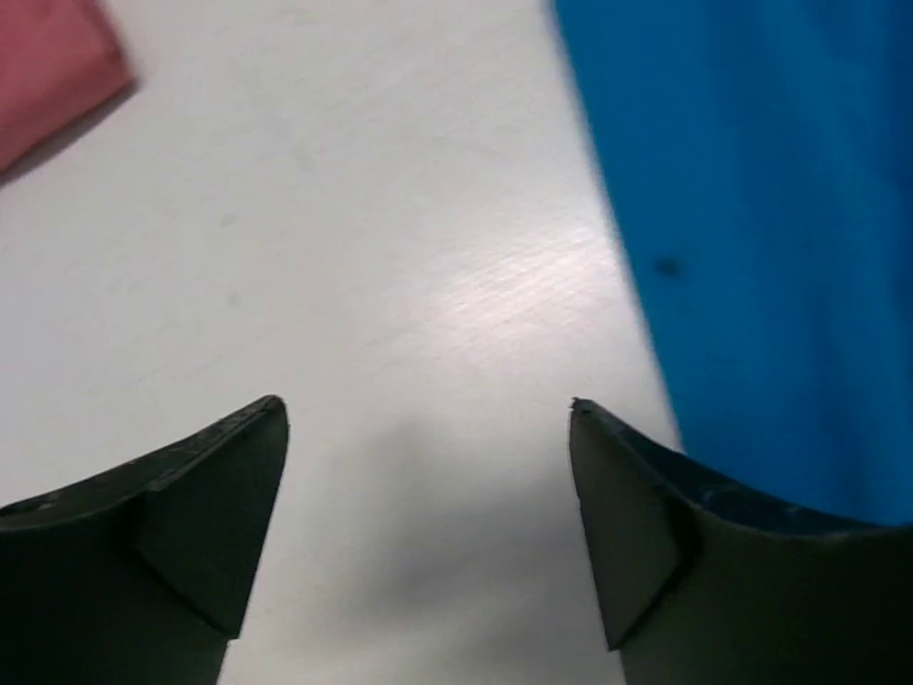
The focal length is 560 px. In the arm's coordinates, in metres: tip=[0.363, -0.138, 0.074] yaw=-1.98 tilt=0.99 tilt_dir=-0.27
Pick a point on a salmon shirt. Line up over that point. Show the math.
Salmon shirt: pixel (44, 70)
Spot straight below the gripper: (468, 408)
Error right in the image ~ -0.176 m
Error up in the image ~ 0.140 m
Image right, in the arm's axes = (cos(yaw), sin(yaw)) = (cos(-1.98), sin(-1.98)) = (-0.398, -0.917)
Image up, in the arm's axes = (-sin(yaw), cos(yaw)) = (0.917, -0.398)
Move = error right * image right + error up * image up = -0.176 * (-0.398, -0.917) + 0.140 * (0.917, -0.398) = (0.198, 0.106) m
Goal = tip + move = (0.363, -0.138) + (0.198, 0.106) = (0.561, -0.032) m
Distance to move = sqrt(0.198**2 + 0.106**2) = 0.225 m
Lined up before the move (within 0.02 m)? 0.225 >= 0.02, so no
